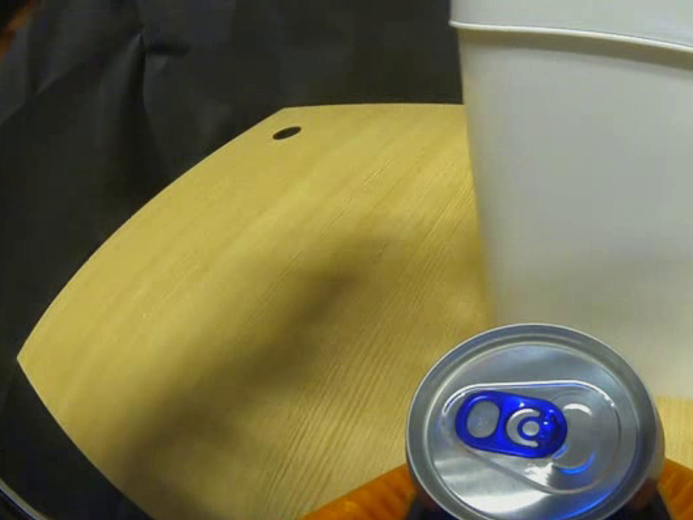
which of the desk seen at 256,309 and the can seen at 533,438 does the camera see from farther away
A. the desk B. the can
=> A.
Say the depth of the spot at 223,438.
A. 19.2 cm B. 29.1 cm
=> B.
Estimate how far from the lens the spot at 611,516 is.
A. 7.0 cm B. 11.4 cm
=> A.
what depth is the spot at 675,506 at
A. 6.9 cm B. 3.2 cm
=> A.
Which lies at the greater depth: the spot at 292,415 or the spot at 464,385?
A. the spot at 292,415 B. the spot at 464,385
=> A.
I'm checking: the spot at 616,493 further than 20 cm from the camera?
A. Yes B. No
=> B.
